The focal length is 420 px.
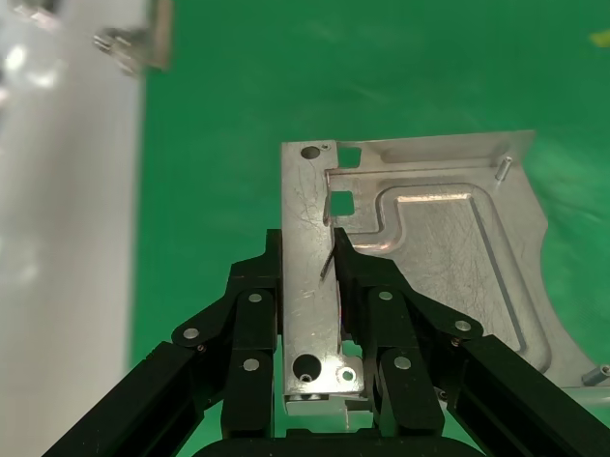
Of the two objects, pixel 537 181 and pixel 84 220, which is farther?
pixel 84 220

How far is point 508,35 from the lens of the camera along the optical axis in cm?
26.2

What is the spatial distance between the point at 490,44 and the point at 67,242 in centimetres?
42.3

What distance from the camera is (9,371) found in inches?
16.40

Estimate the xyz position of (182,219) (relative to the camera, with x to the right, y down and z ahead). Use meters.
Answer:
(-0.082, -0.006, 0.276)

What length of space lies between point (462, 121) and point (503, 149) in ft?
0.137

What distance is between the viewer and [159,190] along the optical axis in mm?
287

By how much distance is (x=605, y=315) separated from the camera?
0.673ft

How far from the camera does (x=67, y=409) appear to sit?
392 millimetres

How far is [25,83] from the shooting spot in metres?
0.512

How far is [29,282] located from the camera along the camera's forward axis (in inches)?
17.10

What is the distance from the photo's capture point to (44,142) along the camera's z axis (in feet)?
1.553

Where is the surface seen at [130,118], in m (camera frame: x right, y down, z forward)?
(-0.193, -0.121, 0.451)

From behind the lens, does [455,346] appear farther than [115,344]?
No

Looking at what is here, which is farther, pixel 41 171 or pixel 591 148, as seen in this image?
pixel 41 171

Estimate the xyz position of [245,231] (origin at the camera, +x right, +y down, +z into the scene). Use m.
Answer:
(-0.038, 0.002, 0.264)

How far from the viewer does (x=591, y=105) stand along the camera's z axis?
238 mm

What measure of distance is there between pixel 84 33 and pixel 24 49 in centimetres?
9.4

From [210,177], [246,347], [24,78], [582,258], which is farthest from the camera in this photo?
[24,78]

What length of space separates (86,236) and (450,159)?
0.372 meters

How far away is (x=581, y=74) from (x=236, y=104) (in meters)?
0.209

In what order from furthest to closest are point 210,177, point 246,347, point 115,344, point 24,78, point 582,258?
point 24,78 > point 115,344 > point 210,177 > point 582,258 > point 246,347

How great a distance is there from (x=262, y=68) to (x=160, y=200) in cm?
11.8
